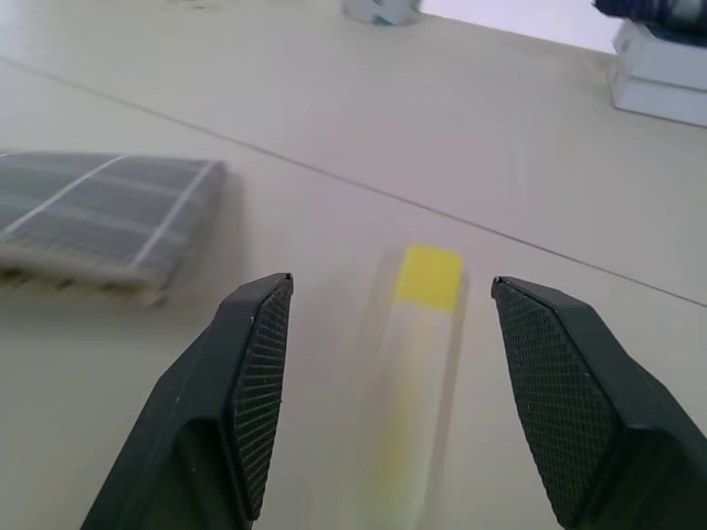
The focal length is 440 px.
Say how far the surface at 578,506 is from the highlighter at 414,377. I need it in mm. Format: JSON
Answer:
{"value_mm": 103}
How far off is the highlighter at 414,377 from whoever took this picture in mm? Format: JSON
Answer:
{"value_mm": 166}
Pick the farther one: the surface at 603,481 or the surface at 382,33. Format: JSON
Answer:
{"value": "surface at 382,33"}
